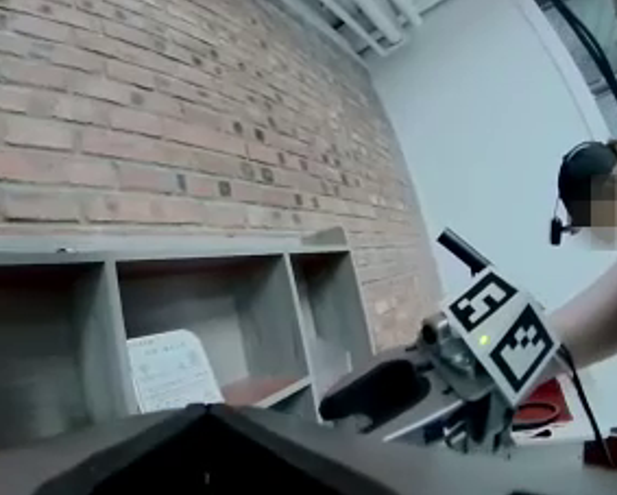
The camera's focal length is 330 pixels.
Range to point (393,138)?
~2114 millimetres
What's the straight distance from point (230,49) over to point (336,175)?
~554 millimetres
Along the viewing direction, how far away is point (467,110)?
~2019 millimetres
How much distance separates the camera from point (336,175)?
~1182 millimetres
